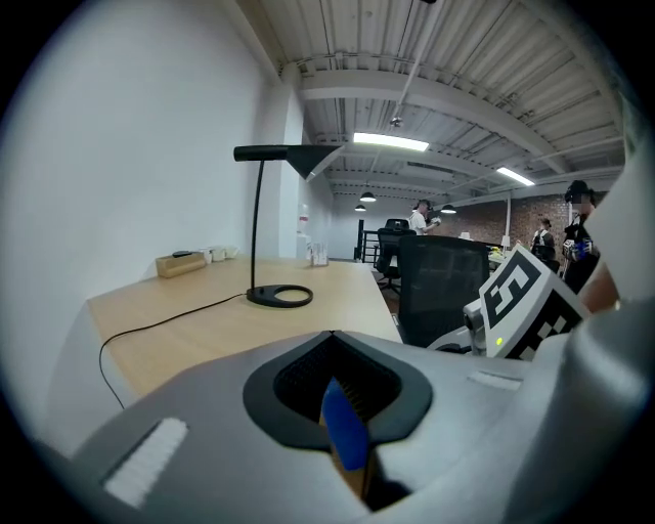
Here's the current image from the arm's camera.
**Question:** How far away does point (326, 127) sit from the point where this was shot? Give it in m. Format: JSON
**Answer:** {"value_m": 2.47}

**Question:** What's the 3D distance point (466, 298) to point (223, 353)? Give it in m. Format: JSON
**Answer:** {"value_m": 0.89}

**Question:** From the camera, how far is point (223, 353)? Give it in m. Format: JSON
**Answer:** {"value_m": 0.22}

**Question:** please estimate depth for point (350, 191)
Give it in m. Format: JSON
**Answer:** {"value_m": 4.59}

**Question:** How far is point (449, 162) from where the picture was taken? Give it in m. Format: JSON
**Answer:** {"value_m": 2.86}

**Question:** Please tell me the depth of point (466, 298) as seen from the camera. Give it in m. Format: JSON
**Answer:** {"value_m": 0.56}

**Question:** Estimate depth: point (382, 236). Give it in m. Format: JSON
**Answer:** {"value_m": 2.02}

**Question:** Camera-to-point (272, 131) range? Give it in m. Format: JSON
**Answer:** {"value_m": 1.19}

